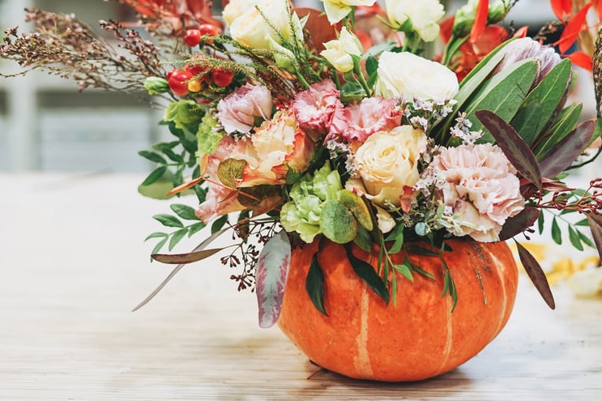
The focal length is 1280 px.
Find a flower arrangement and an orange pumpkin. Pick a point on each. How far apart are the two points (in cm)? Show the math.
Flower arrangement: at (345, 124), depth ≈ 90.8 cm
Orange pumpkin: at (404, 322), depth ≈ 94.3 cm
Offset in the image plane ≈ 15.2 cm
Depth offset = 94.3 − 90.8 = 3.5 cm
Distance = √(offset in the image plane² + depth offset²) = √(15.2² + 3.5²) = 15.6 cm
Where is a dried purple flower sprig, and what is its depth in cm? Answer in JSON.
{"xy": [77, 52], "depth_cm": 99.1}
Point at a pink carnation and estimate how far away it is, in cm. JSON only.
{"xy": [477, 189], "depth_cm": 90.1}
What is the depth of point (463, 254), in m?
0.962
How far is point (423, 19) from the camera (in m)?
0.972
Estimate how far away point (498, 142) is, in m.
0.904
